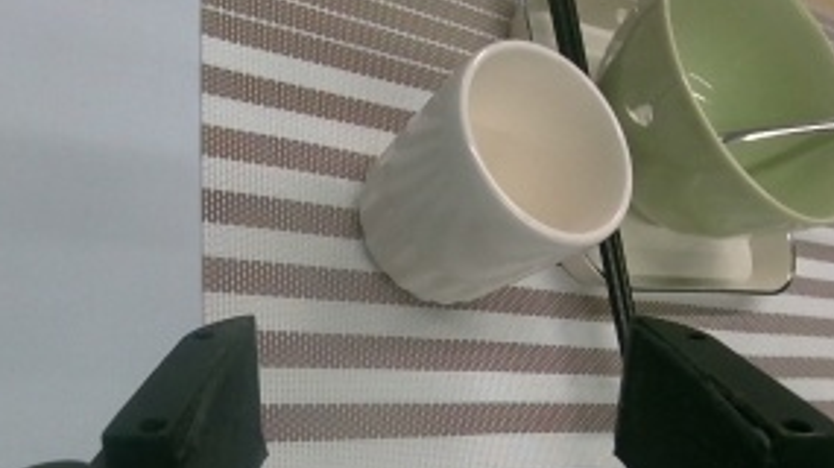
End to end, the white cup at pixel column 496, row 191 spans about 0.085 m.
The white cup at pixel column 496, row 191 measures 0.057 m across.
Of the pair the dark stick and the white cup at pixel column 496, row 191, the one farther out is the dark stick.
The actual distance between the dark stick at pixel column 566, row 19 and the striped placemat at pixel column 417, row 390 is close to 0.173 m.
The distance between the lens and the green bowl is 0.292 m.
